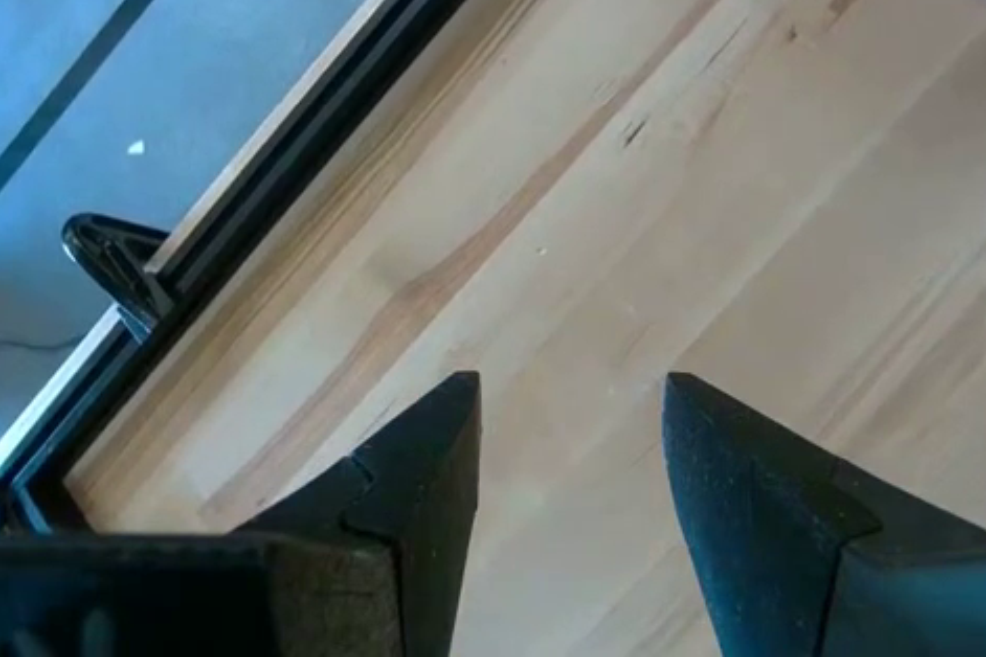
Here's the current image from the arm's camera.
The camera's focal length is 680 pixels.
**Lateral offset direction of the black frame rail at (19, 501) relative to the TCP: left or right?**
Left.

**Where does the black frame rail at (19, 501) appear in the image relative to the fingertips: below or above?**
Below.

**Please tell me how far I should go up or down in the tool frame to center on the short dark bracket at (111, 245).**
Down 37 mm.

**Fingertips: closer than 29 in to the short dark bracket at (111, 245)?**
Yes.

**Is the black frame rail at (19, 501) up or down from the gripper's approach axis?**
Down.

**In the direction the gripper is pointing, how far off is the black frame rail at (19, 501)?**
176 mm.

